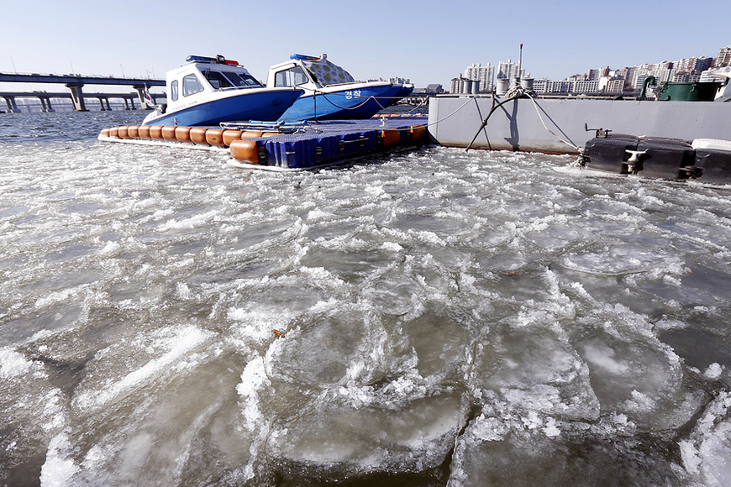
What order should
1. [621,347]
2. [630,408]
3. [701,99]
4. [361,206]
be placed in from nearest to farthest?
1. [630,408]
2. [621,347]
3. [361,206]
4. [701,99]

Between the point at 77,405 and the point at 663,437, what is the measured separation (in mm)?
2992

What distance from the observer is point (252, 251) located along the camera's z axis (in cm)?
385

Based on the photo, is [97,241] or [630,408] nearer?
[630,408]

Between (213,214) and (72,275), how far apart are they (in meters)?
1.95

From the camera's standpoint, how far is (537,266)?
3377 mm

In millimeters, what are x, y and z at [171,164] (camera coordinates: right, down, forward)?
(-5047, -2068, 9479)

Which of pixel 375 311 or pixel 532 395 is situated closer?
pixel 532 395

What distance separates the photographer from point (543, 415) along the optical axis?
181 centimetres

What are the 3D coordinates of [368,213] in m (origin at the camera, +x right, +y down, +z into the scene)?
(0.05, -0.41, 5.02)

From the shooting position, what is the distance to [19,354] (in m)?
2.34

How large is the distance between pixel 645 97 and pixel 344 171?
34.2ft

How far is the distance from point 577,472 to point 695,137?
9.15 m

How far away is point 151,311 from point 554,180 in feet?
22.1

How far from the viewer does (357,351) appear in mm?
2307

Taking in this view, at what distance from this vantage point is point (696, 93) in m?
9.07

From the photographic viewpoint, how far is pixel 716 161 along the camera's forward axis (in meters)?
6.10

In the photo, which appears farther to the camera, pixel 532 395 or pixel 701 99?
pixel 701 99

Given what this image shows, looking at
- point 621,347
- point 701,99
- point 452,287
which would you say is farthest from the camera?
point 701,99

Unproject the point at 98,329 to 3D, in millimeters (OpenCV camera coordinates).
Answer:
(-1890, 613, 2568)

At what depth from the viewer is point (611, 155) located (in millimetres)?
7096

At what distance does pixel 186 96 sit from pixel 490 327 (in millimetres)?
15055

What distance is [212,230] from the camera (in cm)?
445
